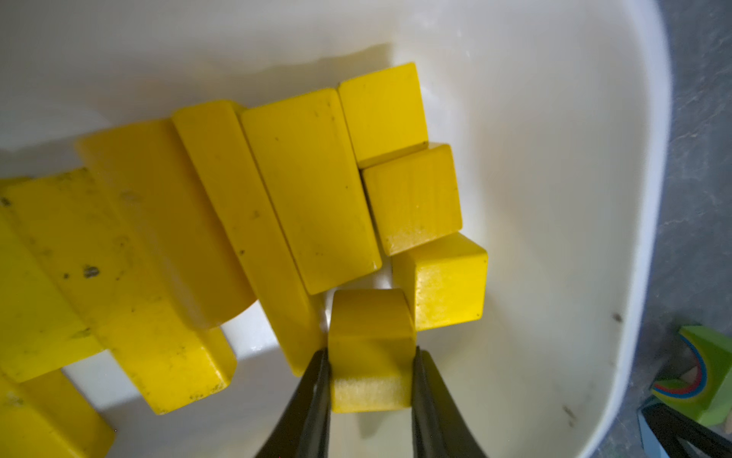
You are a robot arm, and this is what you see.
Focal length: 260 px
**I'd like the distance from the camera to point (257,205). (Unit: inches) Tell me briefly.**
Point (257,205) lies at roughly 3.0 inches from the camera.

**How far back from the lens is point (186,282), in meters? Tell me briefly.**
Seen from the camera, point (186,282) lies at a depth of 0.079 meters.

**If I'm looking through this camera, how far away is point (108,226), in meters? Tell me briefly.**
From where the picture was taken, point (108,226) is about 0.080 meters away.

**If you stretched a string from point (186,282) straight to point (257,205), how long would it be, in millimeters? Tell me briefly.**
The actual distance between point (186,282) and point (257,205) is close to 32 millimeters.

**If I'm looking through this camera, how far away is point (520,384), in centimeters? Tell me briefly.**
From where the picture was taken, point (520,384) is about 10.5 centimeters away.

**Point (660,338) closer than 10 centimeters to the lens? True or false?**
False

